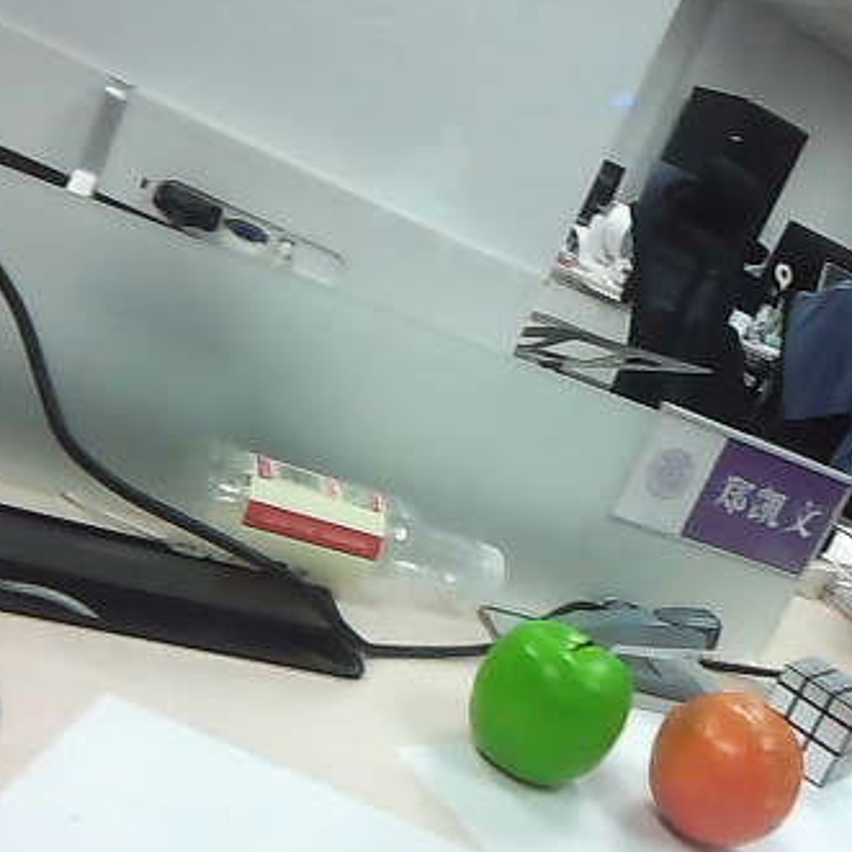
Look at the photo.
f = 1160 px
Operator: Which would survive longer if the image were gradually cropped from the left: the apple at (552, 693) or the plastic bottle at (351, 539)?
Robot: The apple
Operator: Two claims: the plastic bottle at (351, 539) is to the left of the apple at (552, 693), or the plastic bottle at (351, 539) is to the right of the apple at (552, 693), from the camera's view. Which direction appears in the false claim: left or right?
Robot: Right
